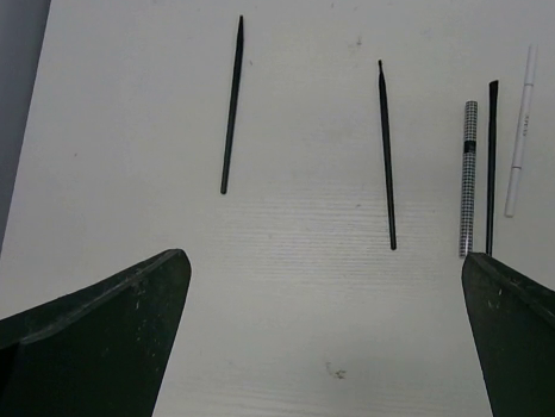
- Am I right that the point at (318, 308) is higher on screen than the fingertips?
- No.
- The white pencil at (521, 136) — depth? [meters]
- The depth is 0.378 meters.
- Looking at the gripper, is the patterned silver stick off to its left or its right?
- Should be right.
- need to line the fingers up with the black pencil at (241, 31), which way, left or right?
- Left, I think.
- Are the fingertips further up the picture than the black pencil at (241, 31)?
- No.
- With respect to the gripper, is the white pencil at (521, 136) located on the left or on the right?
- right
